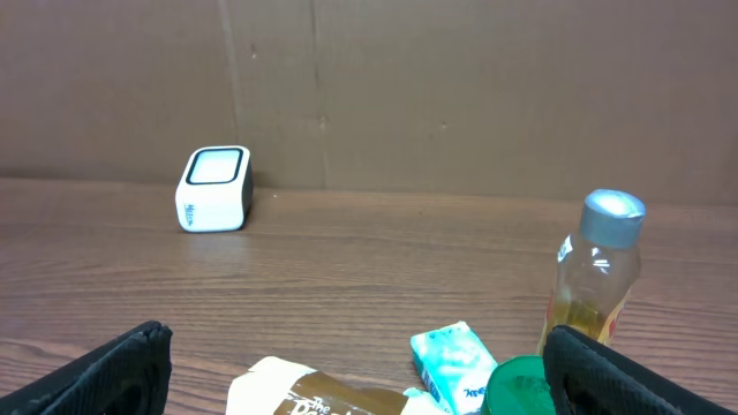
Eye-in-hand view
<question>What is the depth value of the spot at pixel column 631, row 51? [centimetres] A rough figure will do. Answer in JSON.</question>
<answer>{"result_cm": 49}</answer>
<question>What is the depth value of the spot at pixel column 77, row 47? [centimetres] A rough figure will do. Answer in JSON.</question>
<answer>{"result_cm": 62}</answer>
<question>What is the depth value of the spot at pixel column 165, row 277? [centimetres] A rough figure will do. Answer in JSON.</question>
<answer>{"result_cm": 43}</answer>
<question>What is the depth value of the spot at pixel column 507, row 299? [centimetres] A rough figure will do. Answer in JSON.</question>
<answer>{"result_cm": 38}</answer>
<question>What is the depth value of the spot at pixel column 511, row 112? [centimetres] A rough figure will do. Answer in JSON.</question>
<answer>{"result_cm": 55}</answer>
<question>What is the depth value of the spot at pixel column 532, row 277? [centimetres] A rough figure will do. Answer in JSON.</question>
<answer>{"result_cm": 41}</answer>
